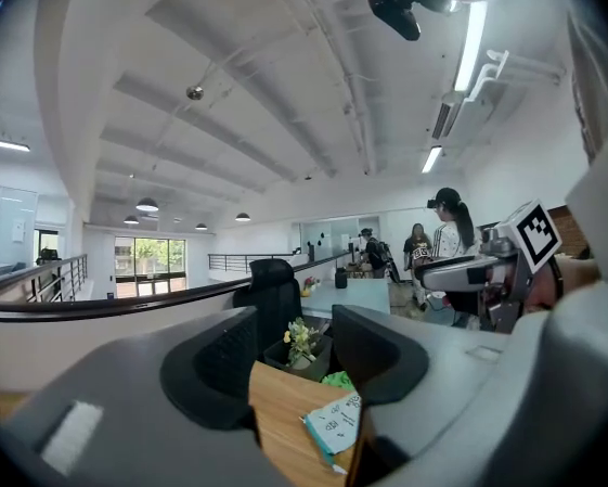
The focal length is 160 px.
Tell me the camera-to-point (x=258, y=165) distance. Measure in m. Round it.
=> ~4.5 m
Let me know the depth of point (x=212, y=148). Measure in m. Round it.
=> ~3.3 m
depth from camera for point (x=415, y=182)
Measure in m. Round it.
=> ~4.3 m
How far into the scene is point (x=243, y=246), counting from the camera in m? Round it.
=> ~6.3 m
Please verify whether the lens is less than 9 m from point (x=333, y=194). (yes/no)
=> yes
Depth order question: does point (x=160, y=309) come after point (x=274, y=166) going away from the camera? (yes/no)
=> no
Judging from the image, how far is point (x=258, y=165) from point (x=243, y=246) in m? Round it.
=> ~3.2 m
